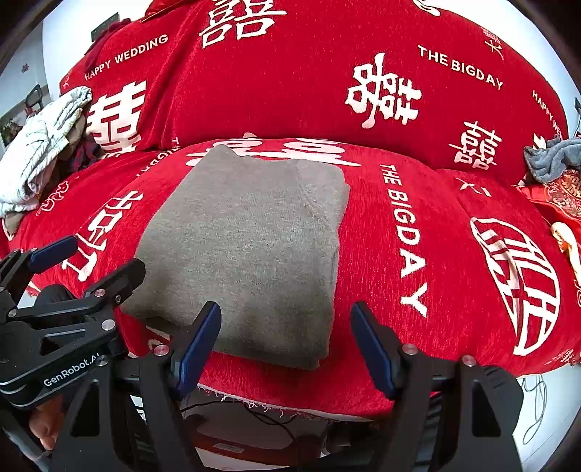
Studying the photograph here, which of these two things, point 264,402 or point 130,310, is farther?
point 264,402

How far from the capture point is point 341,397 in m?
0.191

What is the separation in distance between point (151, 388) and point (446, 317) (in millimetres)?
259

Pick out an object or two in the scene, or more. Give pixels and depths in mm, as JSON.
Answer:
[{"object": "folded grey garment", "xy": [251, 251], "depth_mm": 184}, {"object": "red cover", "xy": [436, 109], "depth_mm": 394}]

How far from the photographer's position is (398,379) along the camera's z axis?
2.43 inches

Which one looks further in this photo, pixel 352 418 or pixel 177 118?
pixel 177 118

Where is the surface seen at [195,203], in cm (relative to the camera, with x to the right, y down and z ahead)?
(-9.1, -4.5, 21.1)

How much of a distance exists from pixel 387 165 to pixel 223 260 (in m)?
0.400

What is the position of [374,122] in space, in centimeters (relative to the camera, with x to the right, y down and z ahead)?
(21.6, -30.4, 44.6)

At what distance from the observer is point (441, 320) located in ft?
0.614

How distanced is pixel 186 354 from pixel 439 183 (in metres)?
0.536

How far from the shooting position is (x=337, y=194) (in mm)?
221

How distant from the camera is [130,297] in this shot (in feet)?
0.522

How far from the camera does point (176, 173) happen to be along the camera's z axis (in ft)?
1.293

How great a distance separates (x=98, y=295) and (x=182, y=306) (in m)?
0.084

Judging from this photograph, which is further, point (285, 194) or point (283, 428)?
point (283, 428)

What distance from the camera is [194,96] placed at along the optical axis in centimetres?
47.1

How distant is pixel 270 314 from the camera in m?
0.169
